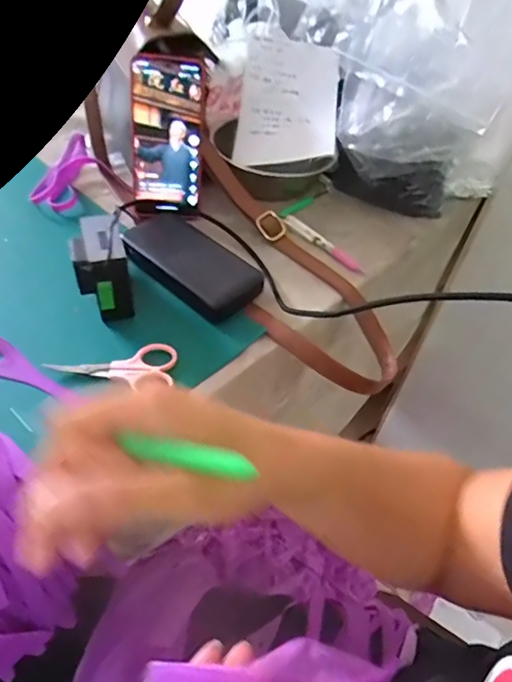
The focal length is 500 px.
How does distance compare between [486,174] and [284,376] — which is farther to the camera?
[486,174]

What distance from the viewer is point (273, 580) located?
1.650 feet

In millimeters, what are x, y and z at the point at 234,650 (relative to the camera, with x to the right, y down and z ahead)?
(-14, 196, 316)

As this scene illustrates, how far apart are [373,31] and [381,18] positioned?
0.018 m

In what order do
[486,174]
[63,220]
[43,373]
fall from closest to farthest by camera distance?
[43,373], [63,220], [486,174]

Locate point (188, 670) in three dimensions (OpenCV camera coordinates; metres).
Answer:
(-0.041, 0.199, 0.302)

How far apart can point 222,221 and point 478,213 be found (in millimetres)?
378

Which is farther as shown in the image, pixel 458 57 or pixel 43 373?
pixel 458 57

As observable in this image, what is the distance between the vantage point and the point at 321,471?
0.267 m

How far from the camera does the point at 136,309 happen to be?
0.491 metres

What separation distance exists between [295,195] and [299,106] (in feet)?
0.386

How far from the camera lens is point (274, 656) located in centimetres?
31.1

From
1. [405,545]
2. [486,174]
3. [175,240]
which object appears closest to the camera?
[405,545]

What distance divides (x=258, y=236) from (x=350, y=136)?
0.587ft

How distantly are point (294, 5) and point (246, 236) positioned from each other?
383mm

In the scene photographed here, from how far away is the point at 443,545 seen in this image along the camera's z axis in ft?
1.125

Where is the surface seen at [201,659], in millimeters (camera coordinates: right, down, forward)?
(-33, 196, 307)

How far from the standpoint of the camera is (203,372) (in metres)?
0.454

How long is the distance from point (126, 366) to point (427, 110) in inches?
17.00

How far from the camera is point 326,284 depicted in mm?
542

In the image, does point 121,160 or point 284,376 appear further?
point 121,160

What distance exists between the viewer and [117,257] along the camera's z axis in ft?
1.413

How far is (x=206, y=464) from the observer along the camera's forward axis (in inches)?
8.44
